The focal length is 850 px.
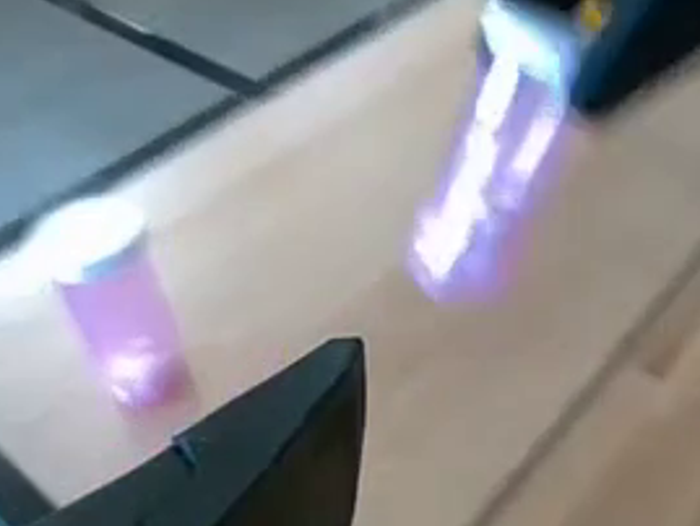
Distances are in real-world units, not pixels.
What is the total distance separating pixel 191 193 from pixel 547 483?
213 mm

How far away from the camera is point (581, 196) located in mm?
316

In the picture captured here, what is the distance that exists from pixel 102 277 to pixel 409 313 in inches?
4.01

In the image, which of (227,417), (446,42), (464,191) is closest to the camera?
(227,417)

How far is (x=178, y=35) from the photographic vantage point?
2.542 meters

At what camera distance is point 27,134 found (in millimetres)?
2223

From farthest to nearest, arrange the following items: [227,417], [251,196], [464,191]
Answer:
1. [251,196]
2. [464,191]
3. [227,417]

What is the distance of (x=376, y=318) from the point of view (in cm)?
28.2

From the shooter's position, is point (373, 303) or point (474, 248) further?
point (373, 303)

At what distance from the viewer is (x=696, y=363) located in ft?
1.436

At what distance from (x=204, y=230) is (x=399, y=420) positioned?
11.3 centimetres

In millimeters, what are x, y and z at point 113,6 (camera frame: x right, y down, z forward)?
(-718, -793, 2711)

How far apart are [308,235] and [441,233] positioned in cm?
10.3

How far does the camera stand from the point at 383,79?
0.389m

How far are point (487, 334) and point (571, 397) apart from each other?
36 millimetres

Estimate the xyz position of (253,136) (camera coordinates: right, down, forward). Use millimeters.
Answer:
(-39, -53, 361)

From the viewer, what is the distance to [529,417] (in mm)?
246

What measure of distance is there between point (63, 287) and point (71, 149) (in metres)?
2.043

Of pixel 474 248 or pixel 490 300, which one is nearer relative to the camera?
pixel 474 248

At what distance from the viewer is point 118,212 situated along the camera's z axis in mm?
235

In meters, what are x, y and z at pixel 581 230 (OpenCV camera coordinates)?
(0.086, -0.012, 0.302)

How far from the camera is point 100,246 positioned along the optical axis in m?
0.225

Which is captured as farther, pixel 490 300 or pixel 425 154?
pixel 425 154
